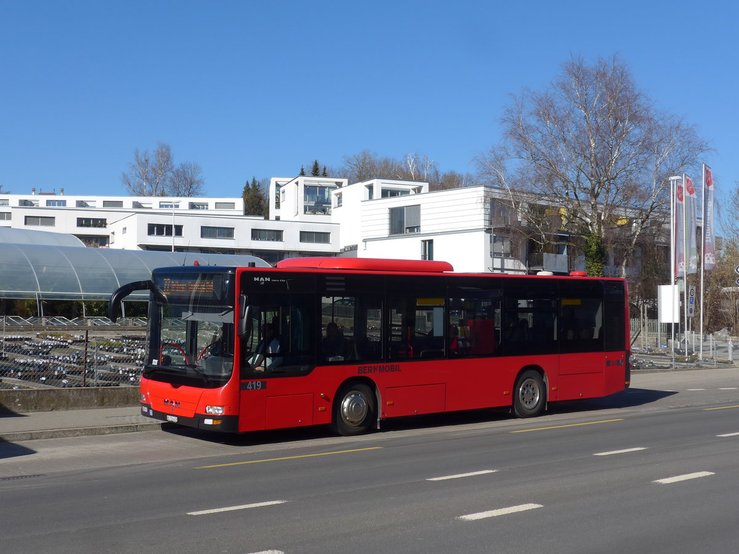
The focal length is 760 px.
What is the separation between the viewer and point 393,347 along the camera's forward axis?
44.5 ft

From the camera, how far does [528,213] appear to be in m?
44.6

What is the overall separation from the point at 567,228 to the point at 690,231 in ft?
36.2

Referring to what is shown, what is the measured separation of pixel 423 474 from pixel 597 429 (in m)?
5.69

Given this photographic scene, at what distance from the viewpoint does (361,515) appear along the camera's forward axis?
7359 mm

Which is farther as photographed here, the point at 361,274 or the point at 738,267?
the point at 738,267

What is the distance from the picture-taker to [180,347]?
478 inches

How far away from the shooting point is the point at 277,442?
12.9m

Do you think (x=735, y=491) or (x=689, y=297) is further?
(x=689, y=297)

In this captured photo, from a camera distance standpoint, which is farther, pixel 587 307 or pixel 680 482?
pixel 587 307

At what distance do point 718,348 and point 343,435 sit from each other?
3868 cm

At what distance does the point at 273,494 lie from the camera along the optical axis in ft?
27.6

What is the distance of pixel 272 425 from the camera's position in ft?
39.4

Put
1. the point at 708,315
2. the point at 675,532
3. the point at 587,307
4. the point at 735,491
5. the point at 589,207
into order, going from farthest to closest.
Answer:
the point at 708,315 → the point at 589,207 → the point at 587,307 → the point at 735,491 → the point at 675,532

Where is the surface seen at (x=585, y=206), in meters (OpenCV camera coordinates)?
(12.44, -4.05, 43.88)

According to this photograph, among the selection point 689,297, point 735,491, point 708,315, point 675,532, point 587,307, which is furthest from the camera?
point 708,315

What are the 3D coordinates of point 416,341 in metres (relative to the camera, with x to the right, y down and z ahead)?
(0.86, 1.17, 13.92)

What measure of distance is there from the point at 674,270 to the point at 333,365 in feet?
83.0

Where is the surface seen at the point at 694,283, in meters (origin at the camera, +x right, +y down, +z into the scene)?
(23.32, 0.46, 54.69)

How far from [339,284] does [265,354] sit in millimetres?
1869

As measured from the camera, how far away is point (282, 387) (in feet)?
39.8

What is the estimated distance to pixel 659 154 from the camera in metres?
41.3

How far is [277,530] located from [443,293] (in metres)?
8.13
